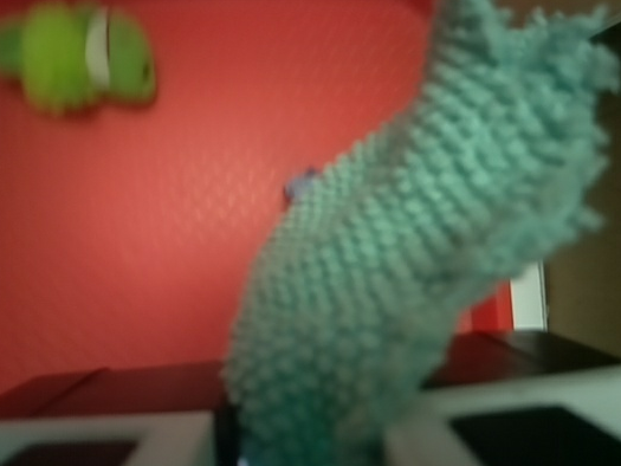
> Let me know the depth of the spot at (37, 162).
17.8 centimetres
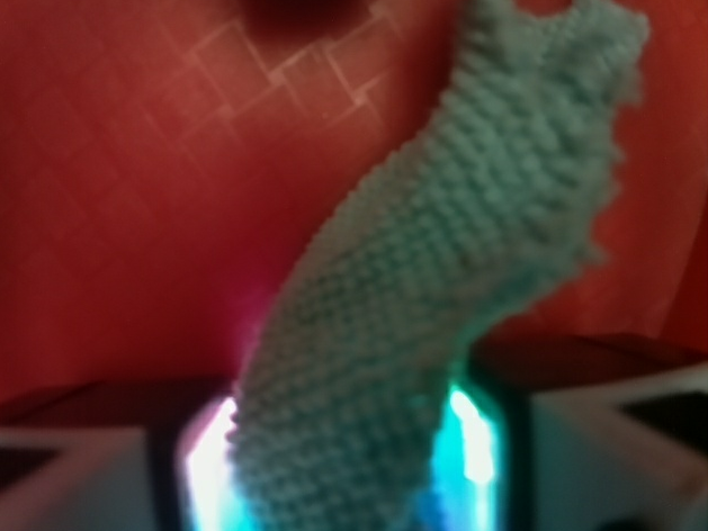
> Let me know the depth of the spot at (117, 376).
5.9 centimetres
